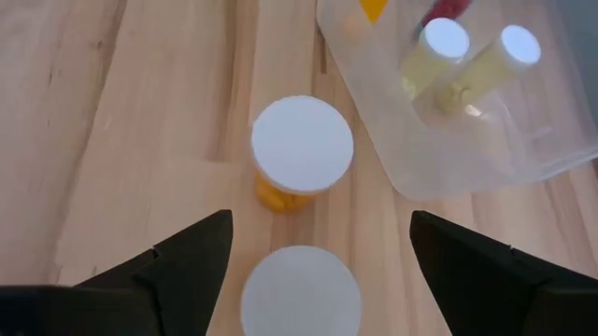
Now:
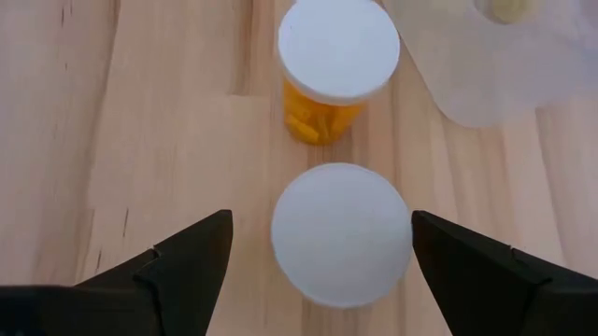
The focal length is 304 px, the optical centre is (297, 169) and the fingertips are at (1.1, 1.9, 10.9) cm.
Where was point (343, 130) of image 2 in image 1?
[306, 203]
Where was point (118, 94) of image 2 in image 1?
[97, 153]
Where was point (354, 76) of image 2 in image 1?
[315, 172]
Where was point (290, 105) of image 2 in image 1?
[259, 181]
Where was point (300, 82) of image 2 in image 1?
[269, 175]
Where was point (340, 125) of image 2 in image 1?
[303, 199]
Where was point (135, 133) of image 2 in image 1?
[110, 190]
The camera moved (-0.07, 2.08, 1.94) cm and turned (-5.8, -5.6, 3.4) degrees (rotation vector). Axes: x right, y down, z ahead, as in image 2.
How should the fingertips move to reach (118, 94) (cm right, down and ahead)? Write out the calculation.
In image 1: (97, 153)
Lens distortion: small
With the camera's turn undone = (97, 153) rotated by (5.8, 5.6, -3.4) degrees = (134, 134)
Shift in y = 134 - 94 = 40 px
Pixels from centre = 134 - 169 = -35 px
Depth = (focal length * move down - pixels from centre * move ahead) / shift = (304 * 2.08 - (-35) * 1.94) / 40 = (632.32 - (-67.9)) / 40 = 700.22 / 40 = 17.5 cm
Right of the camera = (x - centre x) * depth / focal length = (118 - 297) * 17.5 / 304 = -10.3 cm
Down from the camera = (y - centre y) * depth / focal length = (94 - 169) * 17.5 / 304 = -4.3 cm
From the fingertips = (right, down, depth) - fingertips = (-10.3, -4.3, 17.5) - (1.1, 1.9, 10.9) = (-11.4, -6.2, 6.6) cm
Between the fingers? no
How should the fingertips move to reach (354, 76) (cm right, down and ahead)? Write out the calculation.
In image 1: (315, 172)
Lens distortion: small
With the camera's turn undone = (315, 172) rotated by (5.8, 5.6, -3.4) degrees = (344, 139)
Shift in y = 139 - 76 = 63 px
Pixels from centre = 139 - 169 = -30 px
Depth = (focal length * move down - pixels from centre * move ahead) / shift = (304 * 2.08 - (-30) * 1.94) / 63 = (632.32 - (-58.2)) / 63 = 690.52 / 63 = 11.0 cm
Right of the camera = (x - centre x) * depth / focal length = (354 - 297) * 11.0 / 304 = 2.1 cm
Down from the camera = (y - centre y) * depth / focal length = (76 - 169) * 11.0 / 304 = -3.4 cm
From the fingertips = (right, down, depth) - fingertips = (2.1, -3.4, 11.0) - (1.1, 1.9, 10.9) = (1.0, -5.3, 0.1) cm
Between the fingers? no
